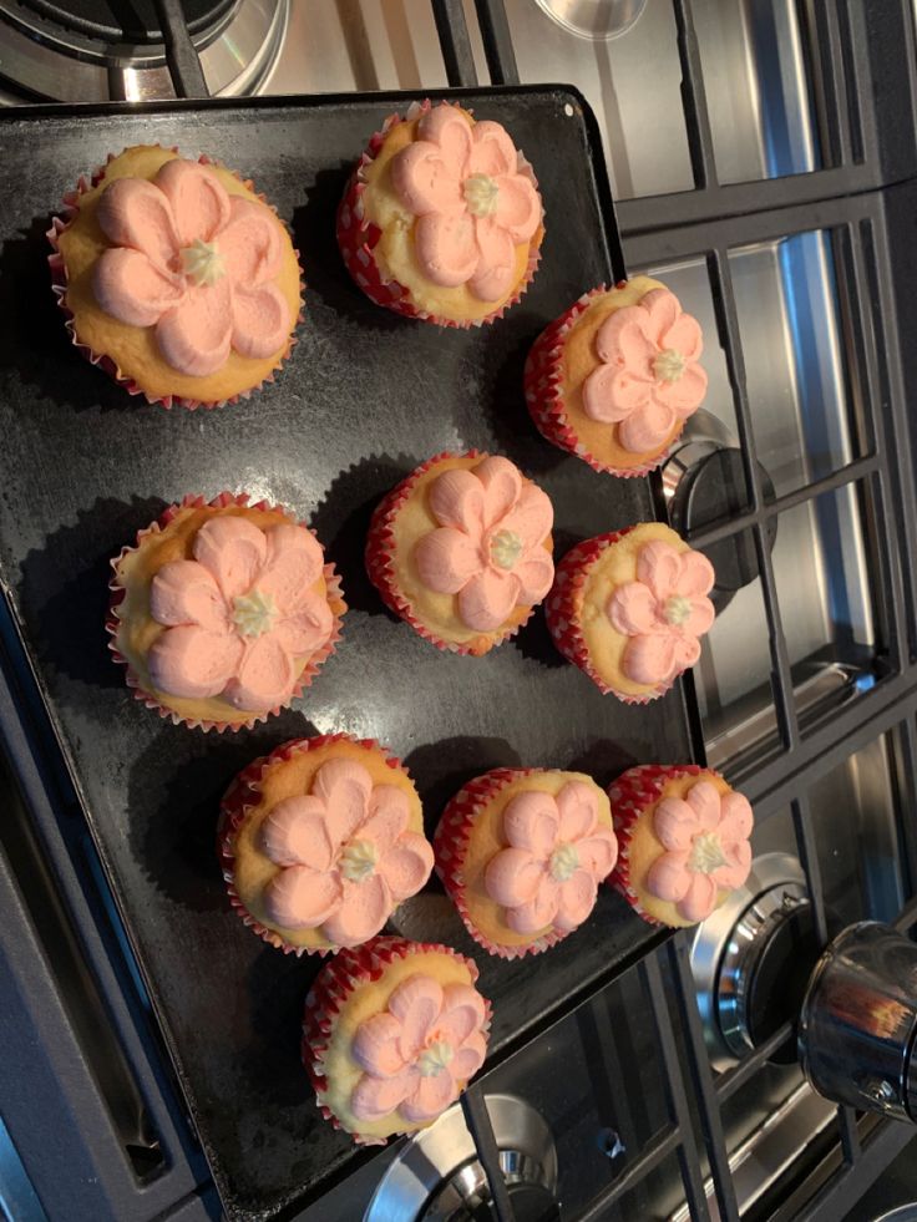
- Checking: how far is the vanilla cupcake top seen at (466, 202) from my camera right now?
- The distance between the lens and the vanilla cupcake top seen at (466, 202) is 45.7 cm.
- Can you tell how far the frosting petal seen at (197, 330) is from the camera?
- Along the camera's viewing axis, the frosting petal seen at (197, 330) is 41.1 cm out.
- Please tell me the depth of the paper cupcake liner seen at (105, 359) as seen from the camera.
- Along the camera's viewing axis, the paper cupcake liner seen at (105, 359) is 41.3 cm out.
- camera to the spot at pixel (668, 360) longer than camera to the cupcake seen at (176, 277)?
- Yes
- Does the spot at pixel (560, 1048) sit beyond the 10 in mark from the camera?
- Yes
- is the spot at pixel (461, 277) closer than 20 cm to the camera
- No
